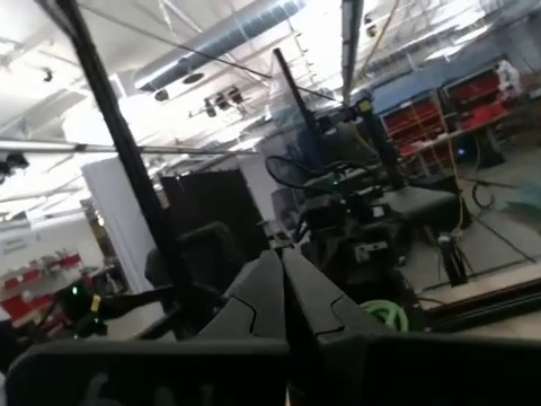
Q: Find the distance between the surface at <327, 224> and the camera. Measure in feet. Digits only.
A: 1.9
Q: Looking at this photo, what's the depth of the surface at <292, 40>? Measure in feet. Digits only.
A: 15.7
Q: Can you tell how far the surface at <10, 25> is from the camera? Measure in feet. Digits only.
A: 9.1
Q: depth of the surface at <506, 21>
Measure in feet. Digits only.
A: 14.8
Q: Please estimate how far the surface at <292, 40> lies from the surface at <455, 68>. Measure in feet. Digits only.
A: 6.7
